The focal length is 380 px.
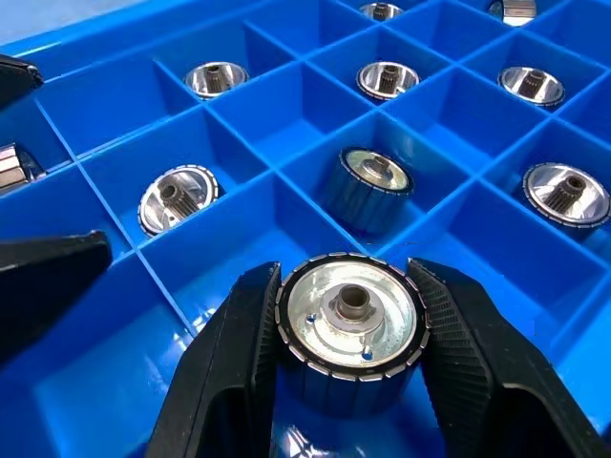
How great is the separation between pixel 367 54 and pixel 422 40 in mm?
44

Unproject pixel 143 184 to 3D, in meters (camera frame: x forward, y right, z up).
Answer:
(0.159, -0.066, 0.018)

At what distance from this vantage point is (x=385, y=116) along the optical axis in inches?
6.10

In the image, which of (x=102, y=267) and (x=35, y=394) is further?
(x=35, y=394)

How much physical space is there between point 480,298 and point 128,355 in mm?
109

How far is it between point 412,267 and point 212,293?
76mm

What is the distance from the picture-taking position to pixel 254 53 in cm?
20.2

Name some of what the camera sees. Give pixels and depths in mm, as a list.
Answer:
- metal roller (350, 329): 80 mm

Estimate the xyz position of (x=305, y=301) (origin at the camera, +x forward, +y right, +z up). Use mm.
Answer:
(86, 1, -17)

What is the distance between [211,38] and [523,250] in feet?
0.561

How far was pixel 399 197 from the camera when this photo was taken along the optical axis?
141 millimetres

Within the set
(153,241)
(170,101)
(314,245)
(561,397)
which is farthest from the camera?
(170,101)

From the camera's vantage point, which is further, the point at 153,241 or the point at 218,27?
the point at 218,27

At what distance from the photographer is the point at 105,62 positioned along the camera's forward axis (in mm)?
166

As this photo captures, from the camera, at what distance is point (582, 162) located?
0.152 m

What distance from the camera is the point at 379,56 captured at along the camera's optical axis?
202 mm

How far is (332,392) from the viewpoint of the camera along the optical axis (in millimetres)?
83

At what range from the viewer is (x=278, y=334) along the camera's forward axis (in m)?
0.080
